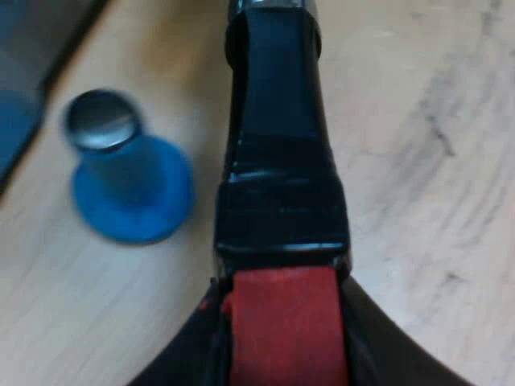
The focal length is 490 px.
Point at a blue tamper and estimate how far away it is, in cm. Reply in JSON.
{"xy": [133, 189], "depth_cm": 18.2}
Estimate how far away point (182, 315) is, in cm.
20.5
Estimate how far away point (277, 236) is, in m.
0.090
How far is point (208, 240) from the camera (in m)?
0.216
